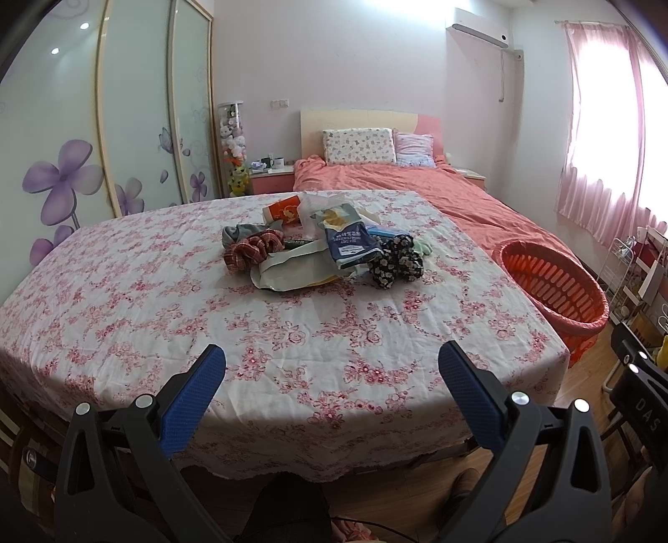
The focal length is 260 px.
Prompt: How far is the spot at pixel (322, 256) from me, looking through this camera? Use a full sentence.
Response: Relative to the camera, the spot at pixel (322, 256) sits at a depth of 0.313m.

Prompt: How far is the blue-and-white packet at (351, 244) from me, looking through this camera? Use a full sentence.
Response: Relative to the camera, the blue-and-white packet at (351, 244) sits at a depth of 0.298m.

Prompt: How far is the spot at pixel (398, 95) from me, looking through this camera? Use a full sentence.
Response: Relative to the camera, the spot at pixel (398, 95) sits at a depth of 2.122m.

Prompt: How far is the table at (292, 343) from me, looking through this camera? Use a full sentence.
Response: Relative to the camera, the table at (292, 343) sits at a depth of 0.240m.

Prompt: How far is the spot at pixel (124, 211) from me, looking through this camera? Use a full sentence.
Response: Relative to the camera, the spot at pixel (124, 211) sits at a depth of 0.979m.

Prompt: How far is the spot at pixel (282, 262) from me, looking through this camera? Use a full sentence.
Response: Relative to the camera, the spot at pixel (282, 262) sits at a depth of 0.309m.

